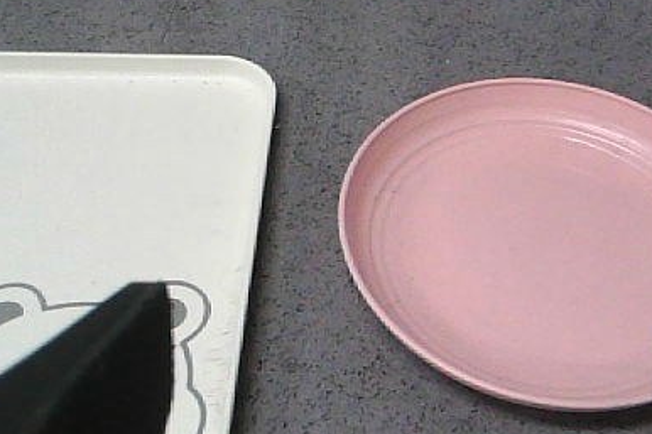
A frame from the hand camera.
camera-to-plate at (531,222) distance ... 41.6cm.
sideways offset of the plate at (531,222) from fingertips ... Right 5.4cm.
